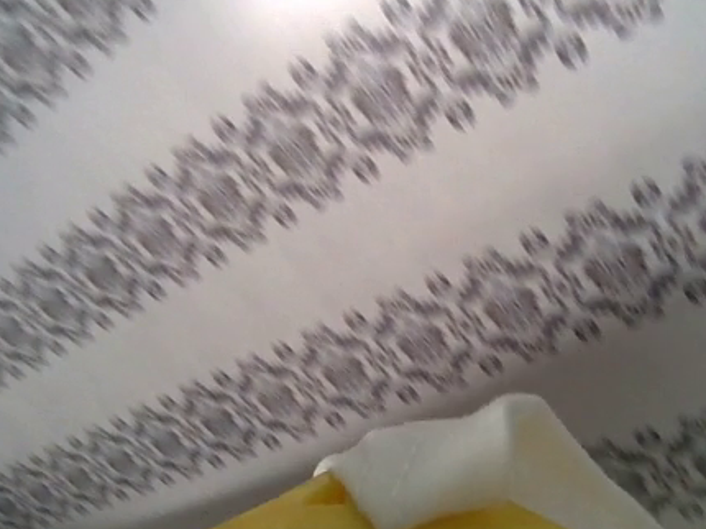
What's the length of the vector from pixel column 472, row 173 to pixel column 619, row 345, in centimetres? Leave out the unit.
12.2
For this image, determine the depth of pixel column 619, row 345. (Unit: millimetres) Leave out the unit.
339
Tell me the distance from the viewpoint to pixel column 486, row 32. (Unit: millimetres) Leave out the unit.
292
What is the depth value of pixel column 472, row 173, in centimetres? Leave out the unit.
32.4
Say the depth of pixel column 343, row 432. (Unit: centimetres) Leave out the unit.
43.7
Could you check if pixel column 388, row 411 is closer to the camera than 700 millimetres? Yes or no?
yes
